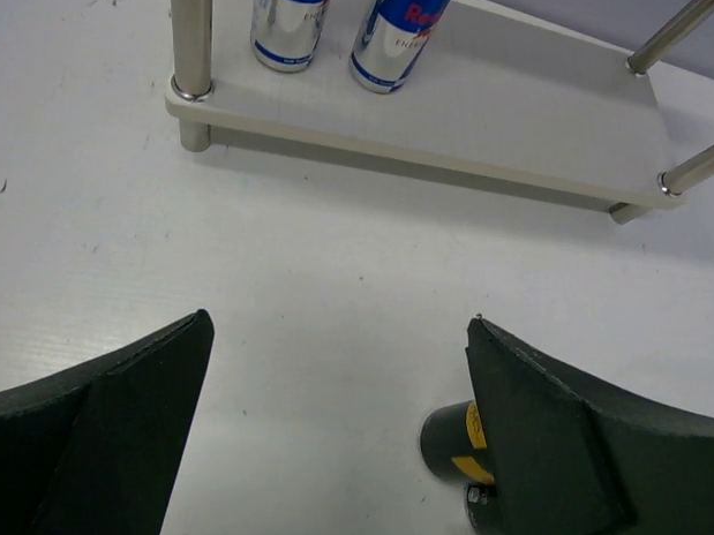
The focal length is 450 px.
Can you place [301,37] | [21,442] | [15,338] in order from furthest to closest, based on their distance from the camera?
[301,37]
[15,338]
[21,442]

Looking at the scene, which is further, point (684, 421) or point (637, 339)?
point (637, 339)

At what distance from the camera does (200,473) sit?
0.30 m

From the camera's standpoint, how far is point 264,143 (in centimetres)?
41.2

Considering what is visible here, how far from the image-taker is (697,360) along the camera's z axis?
0.48 meters

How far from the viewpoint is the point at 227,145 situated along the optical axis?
1.312 feet

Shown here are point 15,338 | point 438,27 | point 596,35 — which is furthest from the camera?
point 596,35

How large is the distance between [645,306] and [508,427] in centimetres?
46.3

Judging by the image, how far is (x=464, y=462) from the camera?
0.29 meters

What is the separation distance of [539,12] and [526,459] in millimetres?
662

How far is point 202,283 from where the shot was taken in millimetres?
349

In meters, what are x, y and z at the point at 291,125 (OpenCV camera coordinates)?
(-0.051, -0.110, 0.349)

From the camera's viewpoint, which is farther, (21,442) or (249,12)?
(249,12)

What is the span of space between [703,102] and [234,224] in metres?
0.72

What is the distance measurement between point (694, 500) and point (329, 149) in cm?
40.9

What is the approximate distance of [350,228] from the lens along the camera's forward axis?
1.334ft

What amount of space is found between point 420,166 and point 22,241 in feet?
1.13

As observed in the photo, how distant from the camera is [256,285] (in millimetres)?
361

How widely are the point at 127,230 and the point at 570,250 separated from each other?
426mm

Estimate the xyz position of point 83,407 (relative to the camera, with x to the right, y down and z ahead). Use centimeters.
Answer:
(-4.9, 2.5, 8.0)

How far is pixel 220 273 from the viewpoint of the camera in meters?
0.36

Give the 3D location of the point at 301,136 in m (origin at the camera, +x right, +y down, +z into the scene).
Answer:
(-0.044, -0.104, 0.359)

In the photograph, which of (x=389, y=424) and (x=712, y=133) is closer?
(x=389, y=424)
